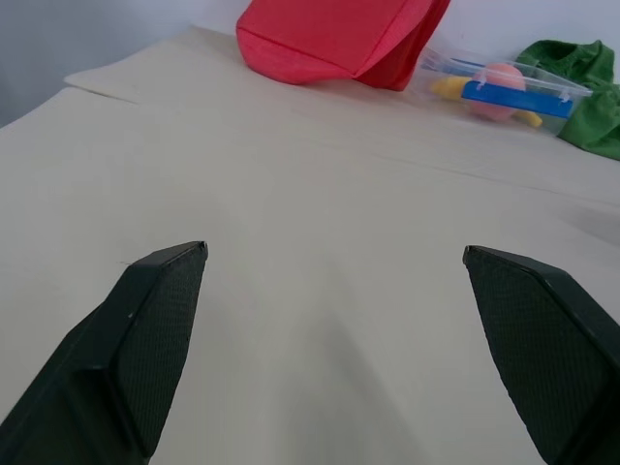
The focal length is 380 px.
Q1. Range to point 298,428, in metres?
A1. approximately 0.127 metres

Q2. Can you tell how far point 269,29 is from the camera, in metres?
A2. approximately 0.529 metres

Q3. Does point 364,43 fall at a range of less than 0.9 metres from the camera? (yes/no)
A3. yes

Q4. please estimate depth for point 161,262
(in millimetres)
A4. approximately 77 millimetres

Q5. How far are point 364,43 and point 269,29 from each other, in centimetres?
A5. approximately 14.6 centimetres

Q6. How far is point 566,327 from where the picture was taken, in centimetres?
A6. approximately 6.4 centimetres

